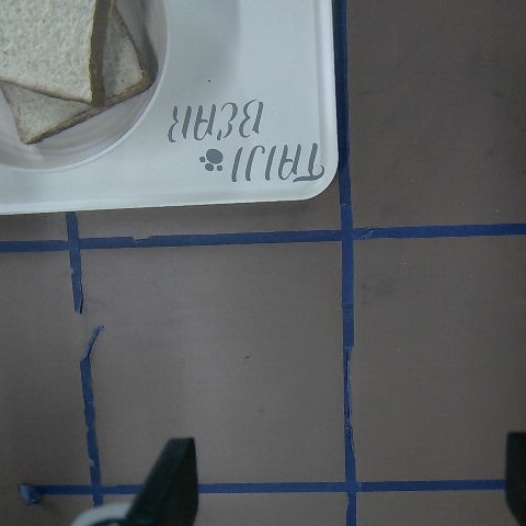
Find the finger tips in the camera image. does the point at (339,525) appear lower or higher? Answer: Lower.
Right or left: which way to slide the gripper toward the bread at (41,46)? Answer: Left.
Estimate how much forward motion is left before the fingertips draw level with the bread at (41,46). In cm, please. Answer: 23.2 cm.
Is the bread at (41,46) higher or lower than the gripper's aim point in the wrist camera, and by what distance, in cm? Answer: 19.5 cm up.
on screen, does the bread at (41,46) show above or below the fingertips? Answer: Above.
